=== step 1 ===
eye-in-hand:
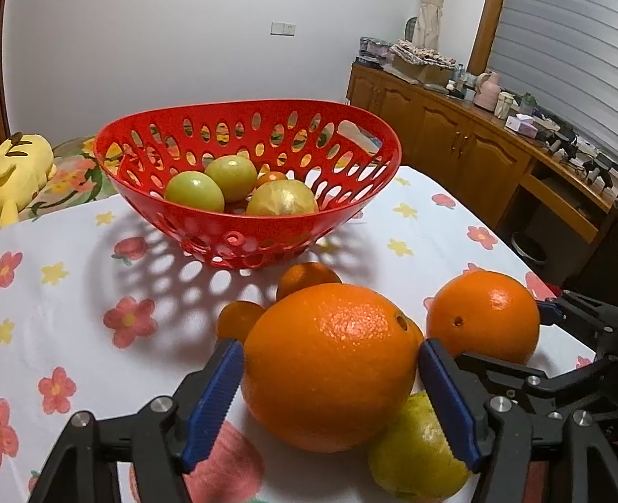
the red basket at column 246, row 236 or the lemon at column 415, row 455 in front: the lemon
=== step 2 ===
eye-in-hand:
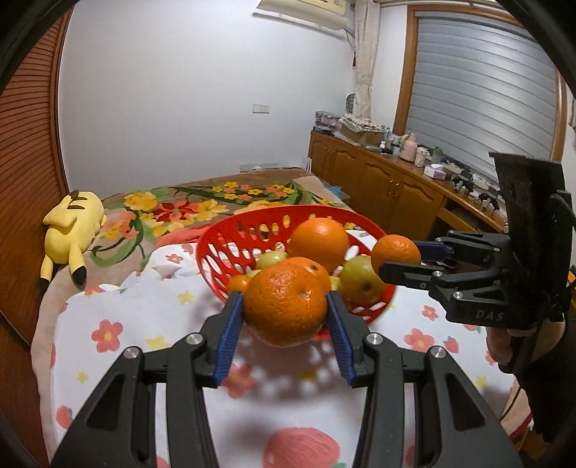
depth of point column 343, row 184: 1.904 m
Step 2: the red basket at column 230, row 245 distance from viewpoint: 0.305 m
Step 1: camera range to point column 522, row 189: 1.111 m
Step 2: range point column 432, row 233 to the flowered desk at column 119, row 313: 1.609 m
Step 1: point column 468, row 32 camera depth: 1.402 m
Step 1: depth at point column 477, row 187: 1.305 m
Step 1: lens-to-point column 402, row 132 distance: 1.703 m
